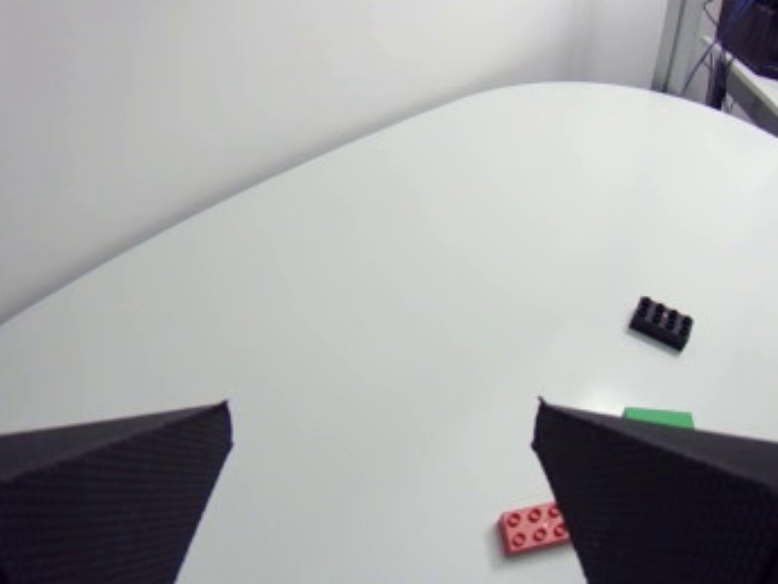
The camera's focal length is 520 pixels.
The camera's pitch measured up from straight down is 44 deg.
